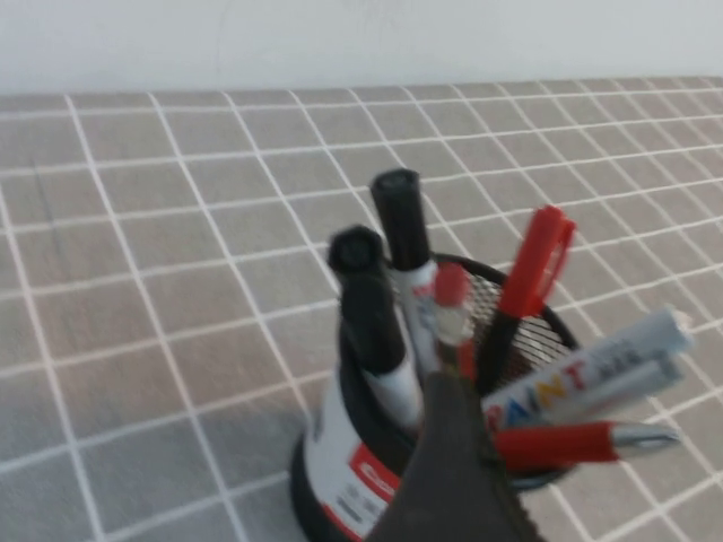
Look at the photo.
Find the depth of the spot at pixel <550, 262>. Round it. 24 cm
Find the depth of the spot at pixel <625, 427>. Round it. 19 cm
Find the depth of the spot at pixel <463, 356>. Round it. 14 cm
